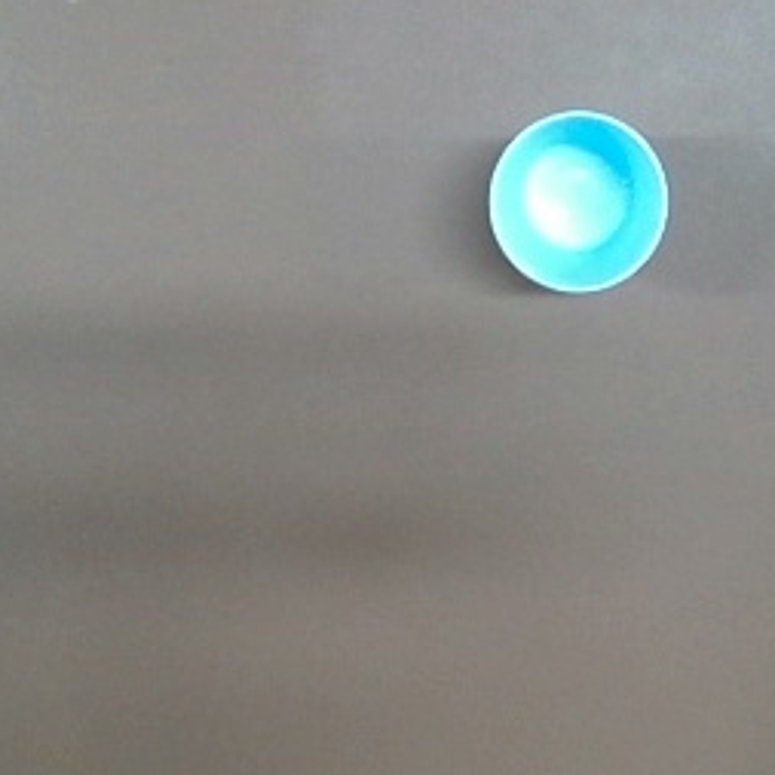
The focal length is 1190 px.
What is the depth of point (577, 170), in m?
0.586
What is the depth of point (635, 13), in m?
0.578
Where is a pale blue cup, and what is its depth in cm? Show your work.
Position in the image: (580, 182)
Endpoints: (578, 111), (578, 292)
Apparent size = 292 - 111 = 181 px
Real size ≈ 8.7 cm
Distance = focal length * real size / apparent size = 1190 * 8.7 / 181 = 57.2 cm
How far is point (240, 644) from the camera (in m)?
0.662
